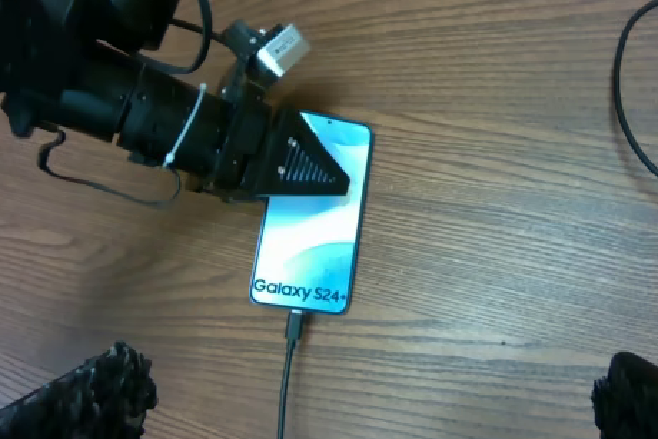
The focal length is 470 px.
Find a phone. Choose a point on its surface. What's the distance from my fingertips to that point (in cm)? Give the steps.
Where the fingertips would meet: pixel (381, 374), depth ~ 9.5 cm
Phone: pixel (311, 225), depth ~ 36.5 cm
Ahead = object depth - fingertip depth = 36.5 - 9.5 = 27.0 cm
Right of the fingertips ~ -5.5 cm
Down from the fingertips ~ -1.8 cm
Distance = sqrt(ahead**2 + right**2 + down**2) = sqrt(27.0**2 + (-5.5)**2 + (-1.8)**2) = 27.6 cm
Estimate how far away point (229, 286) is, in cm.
39.5
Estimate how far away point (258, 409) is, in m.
0.360
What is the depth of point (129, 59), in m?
0.280
